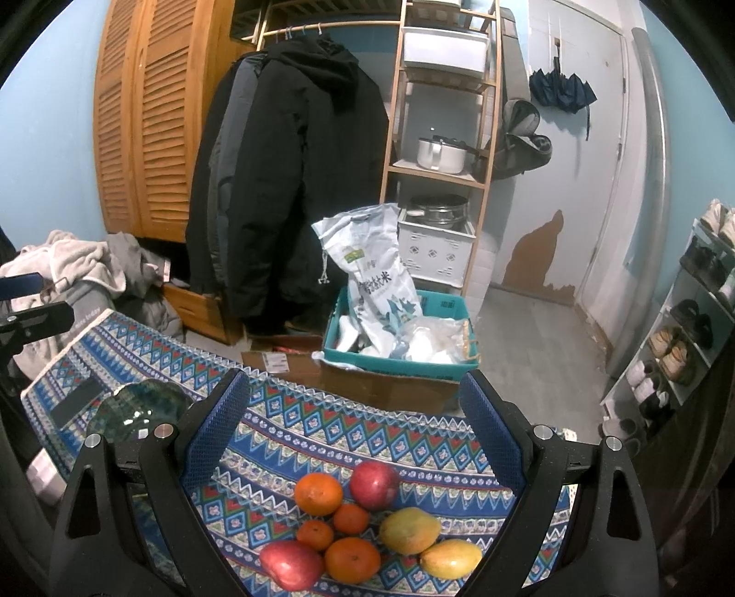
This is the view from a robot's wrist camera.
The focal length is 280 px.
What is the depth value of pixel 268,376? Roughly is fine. ~0.47 meters
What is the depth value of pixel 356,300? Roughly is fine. ~0.66 meters
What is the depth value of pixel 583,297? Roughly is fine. ~1.40 meters
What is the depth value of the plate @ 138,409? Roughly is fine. ~0.37 meters
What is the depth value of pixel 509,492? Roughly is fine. ~0.32 meters
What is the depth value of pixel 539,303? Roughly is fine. ~1.50 meters
